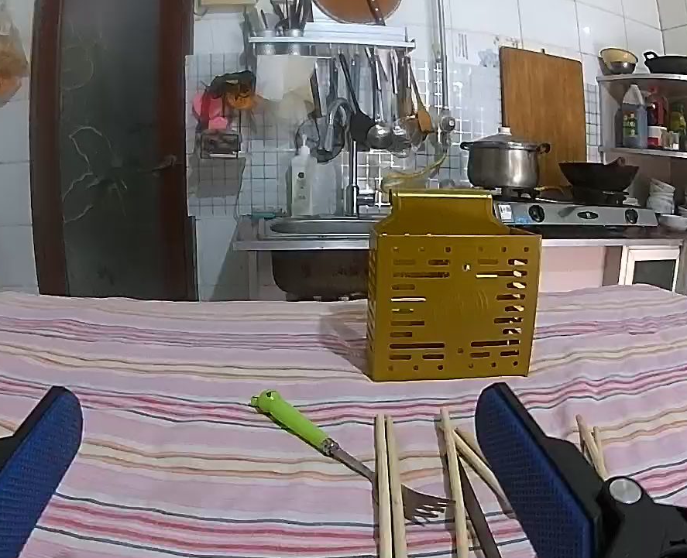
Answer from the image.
Farther one, the striped tablecloth seen at (159, 383) or the dark door seen at (114, 111)?
Answer: dark door
For this image, determine the depth of the gold slotted utensil holder seen at (455, 299). [cm] Roughly is fine. Just the number.
Answer: 41
Estimate the distance from the camera to the green-handled fork seen at (338, 452). [cm] Roughly is fine. Just the number.
Answer: 30
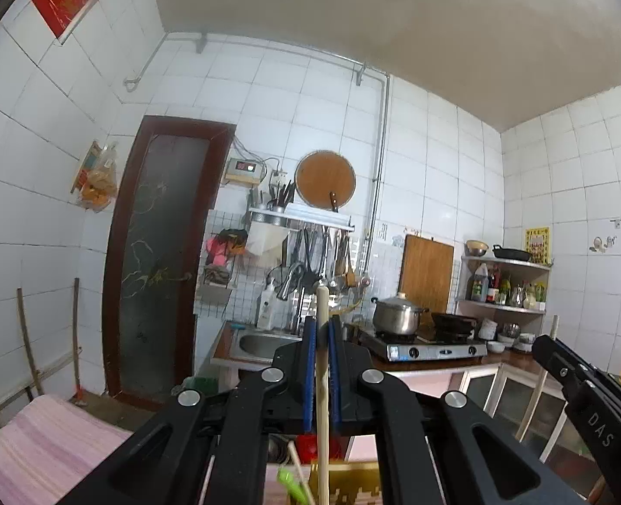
Farther one, the shiny steel pot seen at (396, 316) or the wooden cutting board seen at (428, 273)?
Answer: wooden cutting board
For this image, determine the depth of the spot at (272, 55). [cm] Roughly is fine. Just the number.
Answer: 151
Estimate the distance from the camera to the spot at (200, 82). [cm] Roughly is fine. Just the number.
Answer: 141
